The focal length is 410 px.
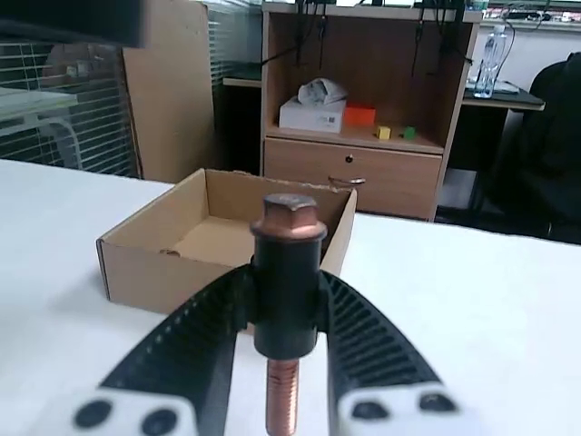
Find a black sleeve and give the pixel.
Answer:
(286, 250)

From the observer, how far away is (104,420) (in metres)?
0.07

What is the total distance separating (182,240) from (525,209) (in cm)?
184.1

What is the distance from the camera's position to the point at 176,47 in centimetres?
134.6

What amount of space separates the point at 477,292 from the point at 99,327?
28.7cm

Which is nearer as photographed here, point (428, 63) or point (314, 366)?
point (314, 366)

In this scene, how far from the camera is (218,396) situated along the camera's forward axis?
3.55 inches

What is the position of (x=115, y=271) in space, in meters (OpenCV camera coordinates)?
(-0.124, 0.036, 0.277)

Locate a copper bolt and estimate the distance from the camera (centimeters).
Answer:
(289,213), 11.7 centimeters

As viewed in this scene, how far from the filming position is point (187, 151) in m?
1.50

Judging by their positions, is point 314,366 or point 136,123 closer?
point 314,366

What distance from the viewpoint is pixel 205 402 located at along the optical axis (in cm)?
8.0

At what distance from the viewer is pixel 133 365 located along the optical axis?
0.09 m

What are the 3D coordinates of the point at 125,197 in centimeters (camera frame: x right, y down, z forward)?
(-19.6, -2.3, 46.4)

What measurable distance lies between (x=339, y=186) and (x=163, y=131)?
600 mm

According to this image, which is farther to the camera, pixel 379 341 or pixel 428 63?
pixel 428 63

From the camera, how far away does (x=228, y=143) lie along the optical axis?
183.8 centimetres

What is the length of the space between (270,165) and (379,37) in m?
0.56

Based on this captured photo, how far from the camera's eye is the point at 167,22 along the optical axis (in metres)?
1.27
